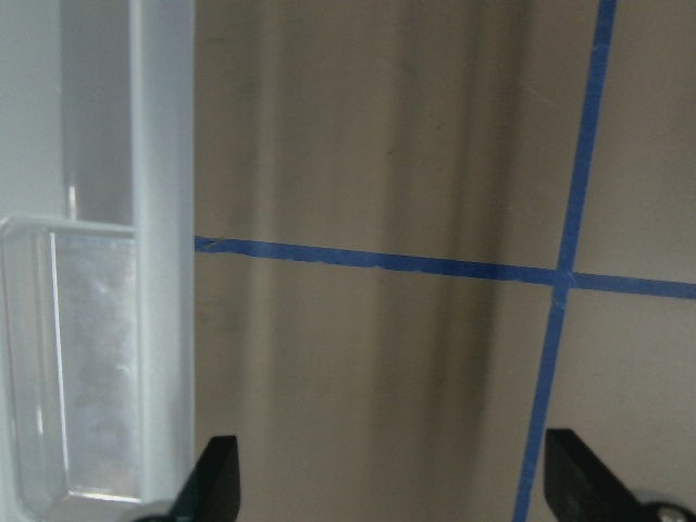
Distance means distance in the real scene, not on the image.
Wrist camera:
Q: Any idea how far the spot at <424, 97> is from the spot at <152, 19>?
A: ~0.163 m.
Q: Any idea how far the spot at <127, 240> is from the spot at <434, 274>?
A: ~0.193 m.
Q: Any idea how far the spot at <282, 470> is from the spot at <67, 343>?
A: ~0.166 m.
Q: Say the depth of the spot at <127, 240>.
A: ~0.317 m.
